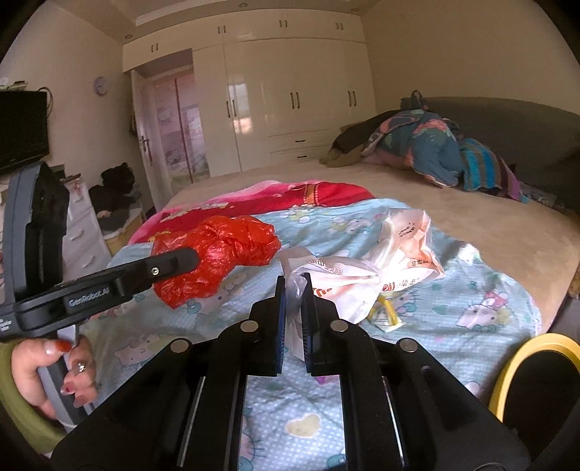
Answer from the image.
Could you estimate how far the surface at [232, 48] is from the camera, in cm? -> 200.7 centimeters
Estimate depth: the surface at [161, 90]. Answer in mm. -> 2535 millimeters
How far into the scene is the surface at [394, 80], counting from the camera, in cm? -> 210.8 centimeters
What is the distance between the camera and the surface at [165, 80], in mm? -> 2455 millimeters
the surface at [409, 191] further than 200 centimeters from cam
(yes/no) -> no
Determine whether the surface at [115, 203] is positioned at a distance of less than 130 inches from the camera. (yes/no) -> yes
